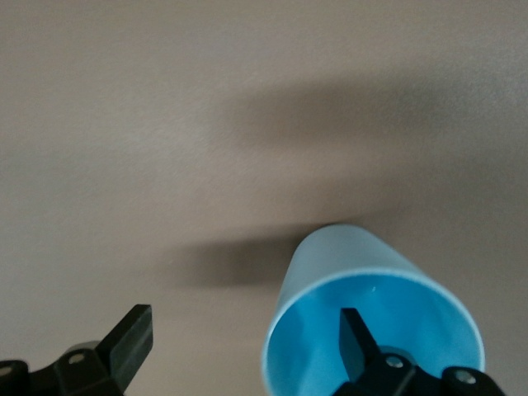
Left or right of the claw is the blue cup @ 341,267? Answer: right
